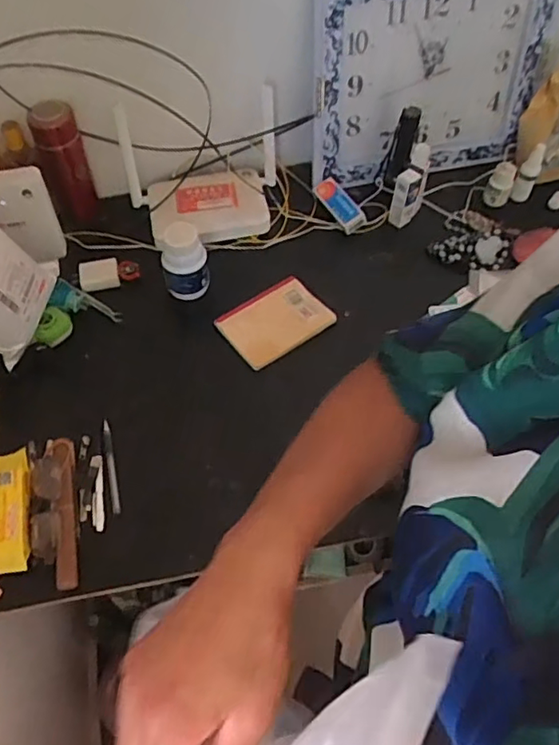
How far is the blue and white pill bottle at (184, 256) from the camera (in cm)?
86.7
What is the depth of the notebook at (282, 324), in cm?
86.6
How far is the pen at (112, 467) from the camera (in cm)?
75.2
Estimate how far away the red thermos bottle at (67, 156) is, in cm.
94.1
